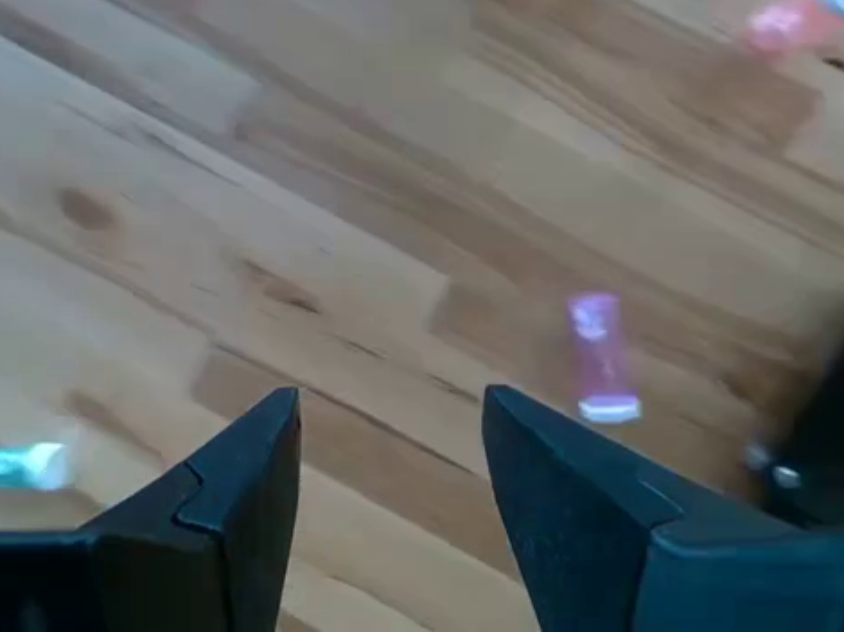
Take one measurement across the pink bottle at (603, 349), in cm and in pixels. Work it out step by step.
True size ~ 7.1 cm
Edges: (598, 293), (611, 423)
Size in pixels = sqrt((611 - 598)**2 + (423 - 293)**2) = 131 px
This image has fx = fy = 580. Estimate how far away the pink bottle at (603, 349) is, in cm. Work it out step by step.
Depth = focal length * true size / size in pixels = 580 * 7.1 / 131 = 31.4 cm
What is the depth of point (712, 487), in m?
0.313
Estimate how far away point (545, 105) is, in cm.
29.9
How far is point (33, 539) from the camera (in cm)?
3.5
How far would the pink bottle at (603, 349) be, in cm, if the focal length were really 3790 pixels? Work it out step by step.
Depth = focal length * true size / size in pixels = 3790 * 7.1 / 131 = 205.4 cm
